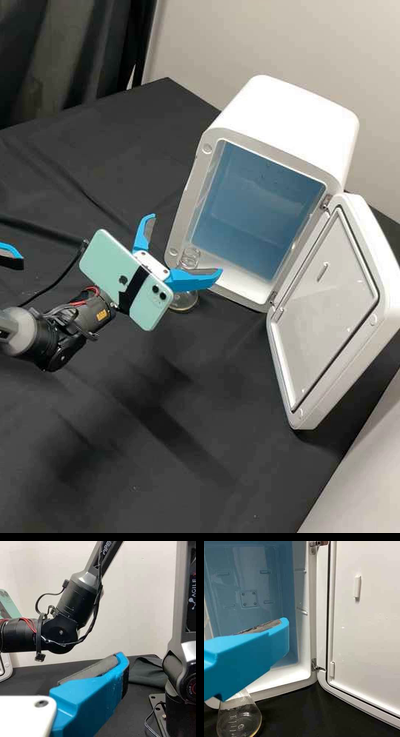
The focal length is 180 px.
> The flask at pixel (239, 718) is how far from the camera?
34.4cm
> The blue chamber at pixel (246, 594) is how far from the camera?
52.8cm
> Point (240, 568) is how far from the camera?
49.7cm
> Point (240, 565) is how far from the camera?
49.4cm
> Point (211, 718) is how far from the camera?
37.1cm
> Point (228, 597) is how far from the camera?
51.1cm
> Need depth of point (358, 688) from the camera.
37.4cm
> Any idea how far point (240, 565) is from the flask at pixel (239, 718)?
39.4cm
